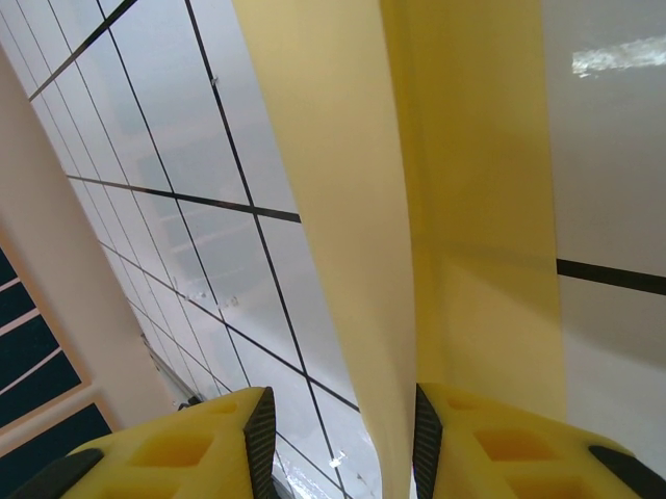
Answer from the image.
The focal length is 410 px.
Say the depth of the spot at pixel <285, 311>. (in centimetres) 21.5
What depth does the camera see the spot at pixel <458, 261> at (centimetres)? 11.3
What depth does the camera see the spot at pixel <245, 246> at (centimetres)? 21.6
